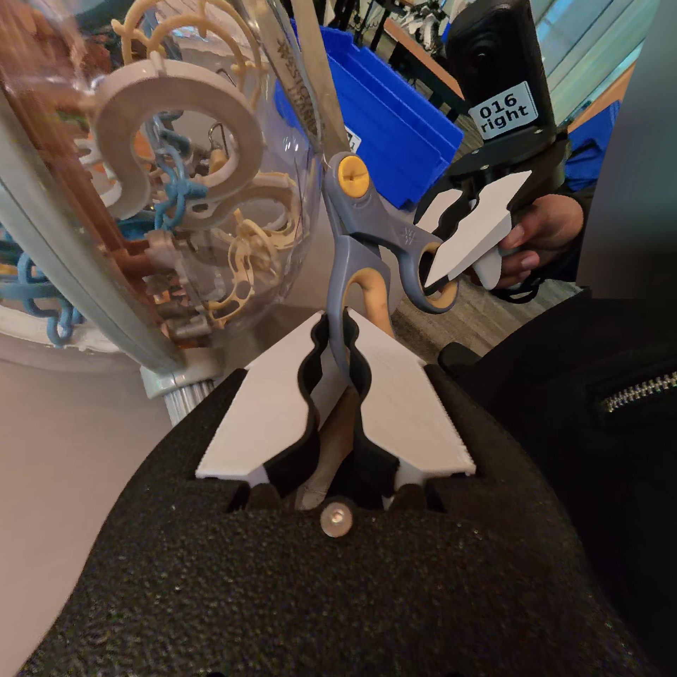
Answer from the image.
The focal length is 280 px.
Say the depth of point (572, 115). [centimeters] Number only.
435
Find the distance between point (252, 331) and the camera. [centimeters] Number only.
24
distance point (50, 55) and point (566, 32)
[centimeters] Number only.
745
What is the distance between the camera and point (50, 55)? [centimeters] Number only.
7
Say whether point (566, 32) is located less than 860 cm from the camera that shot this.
yes
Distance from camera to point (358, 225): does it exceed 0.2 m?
no
